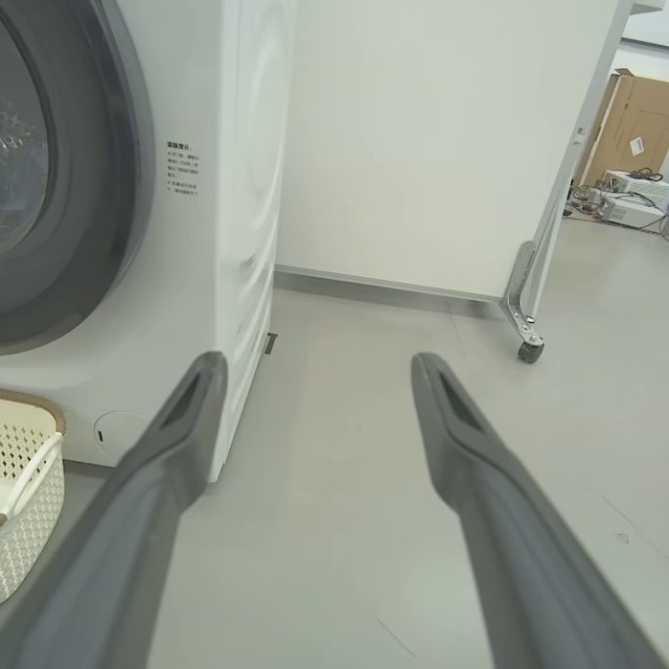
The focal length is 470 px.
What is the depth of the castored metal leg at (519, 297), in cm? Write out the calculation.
Real span ≈ 25.4 cm
Endpoints: (516, 258), (524, 361)
Span in the image = √((524 − 516)² + (361 − 258)²) = 103 px
Distance from the camera = focal length × real span / span in the image = 470 × 25.4 / 103 = 115.9 cm
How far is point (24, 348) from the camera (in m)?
0.51
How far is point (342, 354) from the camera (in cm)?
104.0
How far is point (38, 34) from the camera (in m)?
0.36
